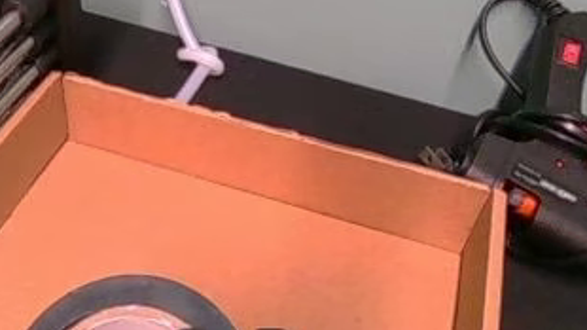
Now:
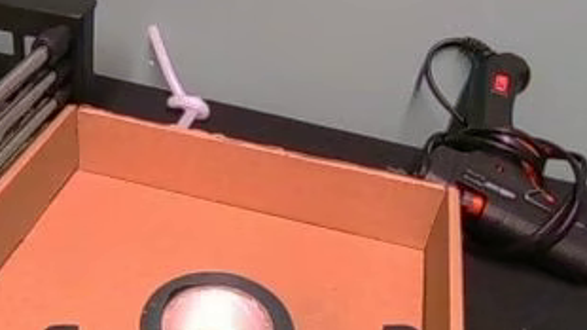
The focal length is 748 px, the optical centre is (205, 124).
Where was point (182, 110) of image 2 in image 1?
[193, 65]
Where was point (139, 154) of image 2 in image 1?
[134, 129]
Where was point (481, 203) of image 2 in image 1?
[534, 206]
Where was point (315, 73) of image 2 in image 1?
[348, 23]
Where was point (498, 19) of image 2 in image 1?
out of view
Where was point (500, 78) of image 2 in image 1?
[571, 47]
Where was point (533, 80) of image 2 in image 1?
out of view
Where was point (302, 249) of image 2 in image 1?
[316, 249]
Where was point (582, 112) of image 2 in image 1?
out of view
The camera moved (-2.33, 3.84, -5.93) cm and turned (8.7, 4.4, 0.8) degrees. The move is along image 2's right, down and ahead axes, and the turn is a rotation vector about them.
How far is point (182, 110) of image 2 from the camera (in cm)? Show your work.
In image 1: (193, 65)
Lens distortion: small
With the camera's turn undone = (193, 65) rotated by (-8.7, -4.4, -0.8) degrees = (135, 179)
Parallax in y = 179 - 110 = 69 px
Pixels from centre = 179 - 124 = 55 px
Depth = (focal length * move down - pixels from centre * move ahead) / parallax = (748 * 3.84 - 55 * (-5.93)) / 69 = (2872.32 - (-326.15)) / 69 = 3198.47 / 69 = 46.4 cm
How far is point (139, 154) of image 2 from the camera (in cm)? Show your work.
In image 1: (134, 129)
Lens distortion: small
With the camera's turn undone = (134, 129) rotated by (-8.7, -4.4, -0.8) degrees = (75, 246)
Parallax in y = 246 - 154 = 92 px
Pixels from centre = 246 - 124 = 122 px
Depth = (focal length * move down - pixels from centre * move ahead) / parallax = (748 * 3.84 - 122 * (-5.93)) / 92 = (2872.32 - (-723.46)) / 92 = 3595.78 / 92 = 39.1 cm
